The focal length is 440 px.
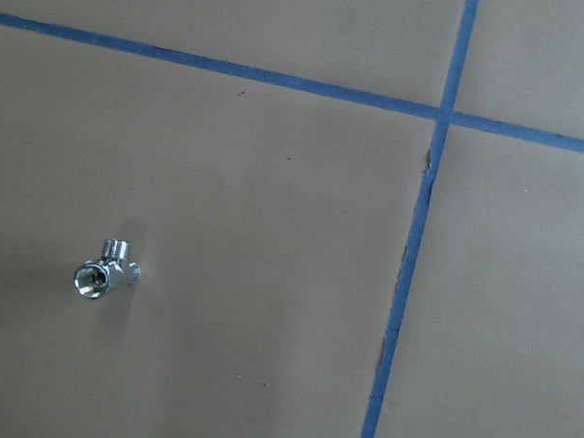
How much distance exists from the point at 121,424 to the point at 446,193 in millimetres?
309

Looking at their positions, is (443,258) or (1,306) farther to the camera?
(1,306)

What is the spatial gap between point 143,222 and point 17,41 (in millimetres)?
184

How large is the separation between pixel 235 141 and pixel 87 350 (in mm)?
202

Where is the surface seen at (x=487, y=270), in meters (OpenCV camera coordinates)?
(0.148, 0.039, 0.334)

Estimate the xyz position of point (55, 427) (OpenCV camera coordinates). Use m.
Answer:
(-0.187, 0.165, 0.352)

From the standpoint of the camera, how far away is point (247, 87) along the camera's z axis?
0.349 metres

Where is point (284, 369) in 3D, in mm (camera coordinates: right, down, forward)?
(-6, 116, 342)

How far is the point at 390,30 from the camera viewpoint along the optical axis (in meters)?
0.343

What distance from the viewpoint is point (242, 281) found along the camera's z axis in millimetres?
346

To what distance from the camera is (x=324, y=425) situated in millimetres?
339

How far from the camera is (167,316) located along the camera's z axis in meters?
0.349

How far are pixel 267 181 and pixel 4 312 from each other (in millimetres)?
236

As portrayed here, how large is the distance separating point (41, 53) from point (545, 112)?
1.316 feet

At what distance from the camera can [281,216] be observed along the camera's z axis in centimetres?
34.5

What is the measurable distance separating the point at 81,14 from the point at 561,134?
39.0cm

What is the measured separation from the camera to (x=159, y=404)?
34.7 cm

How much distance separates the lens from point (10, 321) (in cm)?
35.7

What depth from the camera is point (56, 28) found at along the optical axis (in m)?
0.361

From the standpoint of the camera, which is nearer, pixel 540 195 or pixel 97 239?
pixel 540 195
